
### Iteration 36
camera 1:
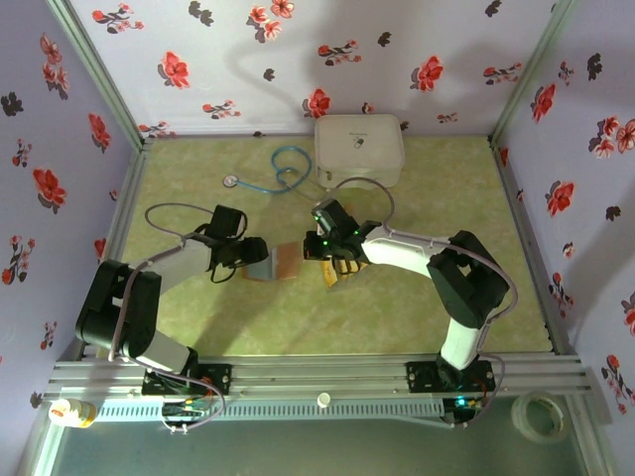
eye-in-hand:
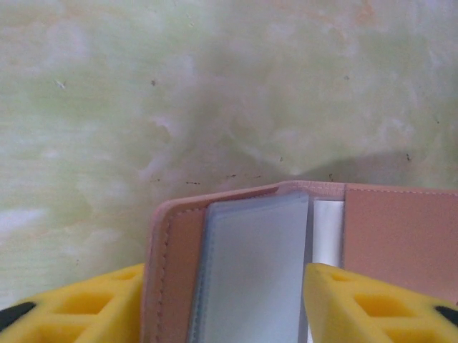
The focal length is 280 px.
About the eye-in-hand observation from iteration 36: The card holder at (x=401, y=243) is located 8 centimetres from the end effector's fingertips.

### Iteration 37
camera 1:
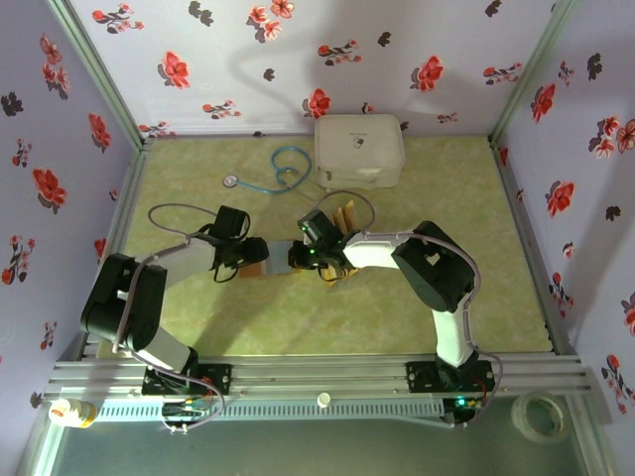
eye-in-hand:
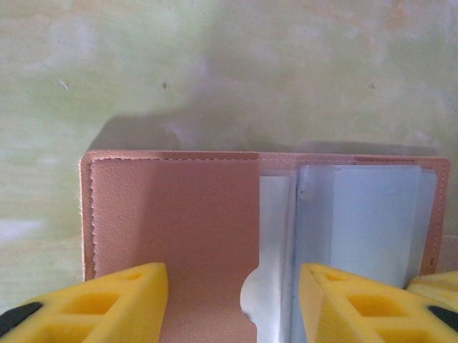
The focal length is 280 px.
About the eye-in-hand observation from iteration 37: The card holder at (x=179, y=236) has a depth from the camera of 9 centimetres.
